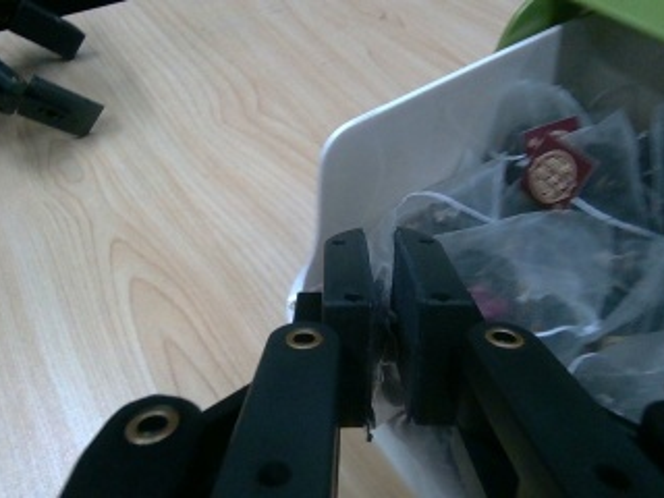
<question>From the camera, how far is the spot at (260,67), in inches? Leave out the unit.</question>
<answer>13.0</answer>
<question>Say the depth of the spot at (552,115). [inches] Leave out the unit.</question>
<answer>5.8</answer>
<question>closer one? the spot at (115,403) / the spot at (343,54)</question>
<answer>spot at (115,403)</answer>
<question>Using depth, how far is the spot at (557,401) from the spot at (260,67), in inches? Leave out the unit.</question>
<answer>12.7</answer>
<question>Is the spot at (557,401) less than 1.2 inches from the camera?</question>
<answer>No</answer>
